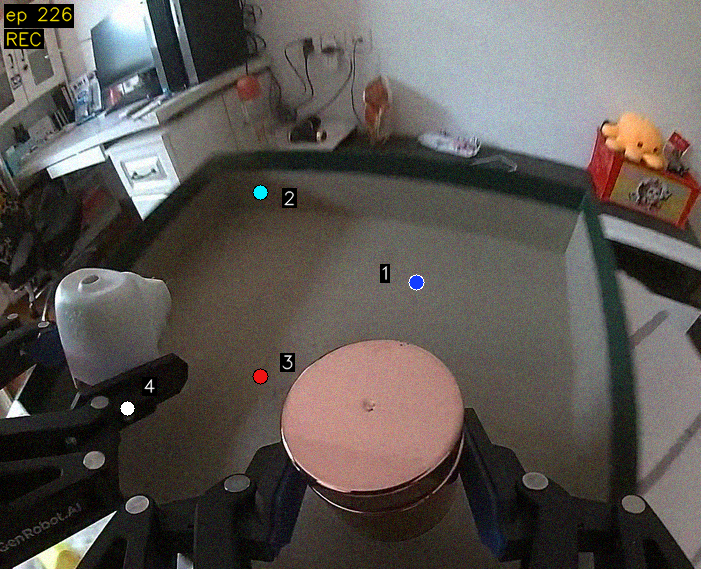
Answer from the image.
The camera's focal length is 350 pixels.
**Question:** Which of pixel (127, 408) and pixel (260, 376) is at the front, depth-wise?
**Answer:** pixel (127, 408)

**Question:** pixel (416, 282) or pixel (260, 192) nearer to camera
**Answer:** pixel (416, 282)

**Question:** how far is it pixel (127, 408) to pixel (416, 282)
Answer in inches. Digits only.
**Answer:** 6.5

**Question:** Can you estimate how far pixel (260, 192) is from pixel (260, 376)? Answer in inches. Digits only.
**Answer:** 6.1

